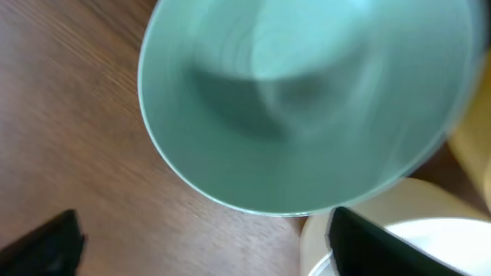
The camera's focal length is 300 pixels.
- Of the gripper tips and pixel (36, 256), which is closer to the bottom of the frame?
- pixel (36, 256)
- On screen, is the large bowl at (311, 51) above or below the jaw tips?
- above
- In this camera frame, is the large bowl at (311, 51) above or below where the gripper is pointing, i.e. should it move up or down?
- up
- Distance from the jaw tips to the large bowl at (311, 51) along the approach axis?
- approx. 7.8 centimeters
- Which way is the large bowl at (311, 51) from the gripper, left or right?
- right
